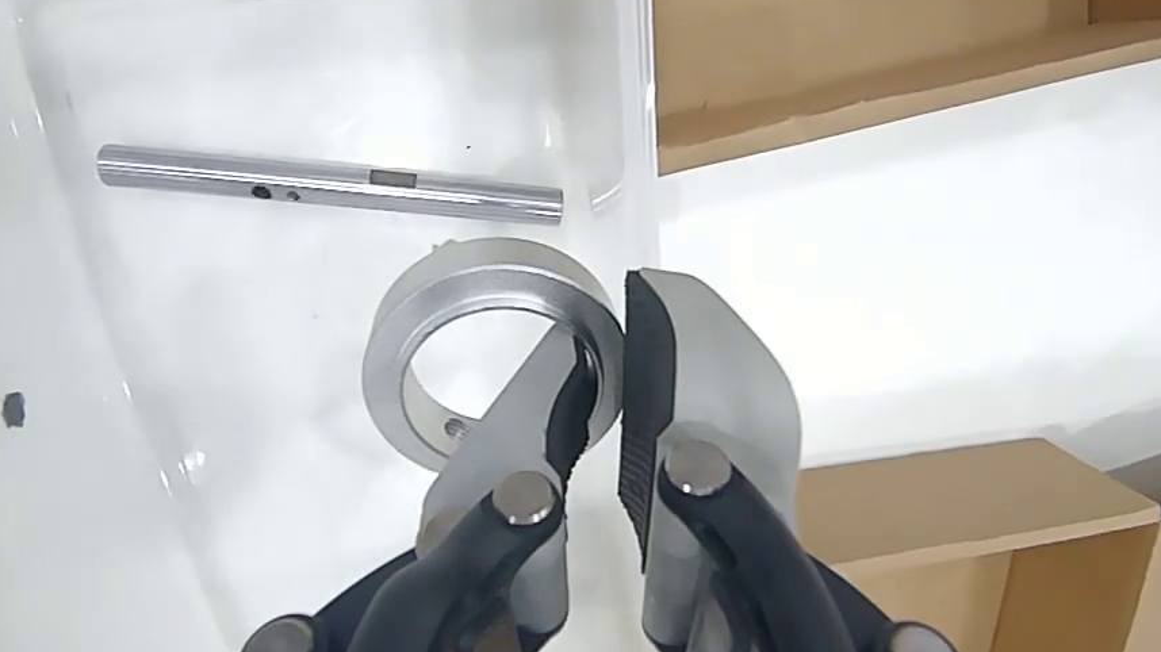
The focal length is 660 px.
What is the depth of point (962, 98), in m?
0.203
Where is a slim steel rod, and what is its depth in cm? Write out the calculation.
Position in the image: (318, 190)
Edge pixels: (96, 163), (562, 204)
Size in pixels = √((562 - 96)² + (204 - 163)²) = 468 px
True size ≈ 16.1 cm
Depth = focal length · true size / size in pixels = 660 · 16.1 / 468 = 22.7 cm
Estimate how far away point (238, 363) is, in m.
0.249
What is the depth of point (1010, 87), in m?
0.204
